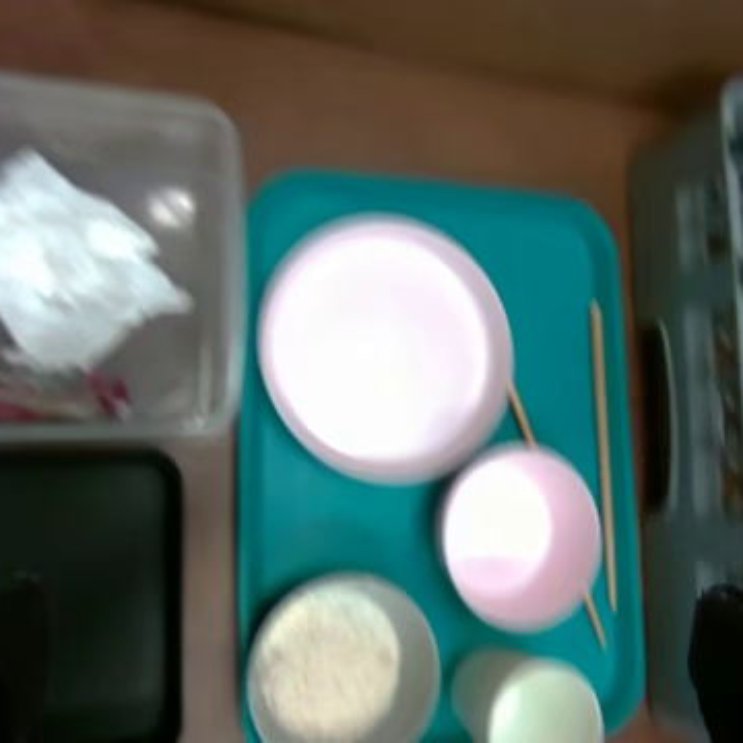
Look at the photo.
Query: what's the forward distance to the large teal tray seen at [325, 523] from the fingertips along the approach axis
(a) 20.8 centimeters (b) 30.0 centimeters
Result: (b)
Query: How long is a straight line from the fingertips to the white plate seen at [384, 333]?
(a) 163.7 centimeters (b) 81.2 centimeters (c) 20.0 centimeters (d) 40.3 centimeters
Result: (d)
Query: lateral offset of the large teal tray seen at [325, 523] from the end effector's fingertips.
(a) 3.5 centimeters right (b) 3.5 centimeters left
Result: (b)
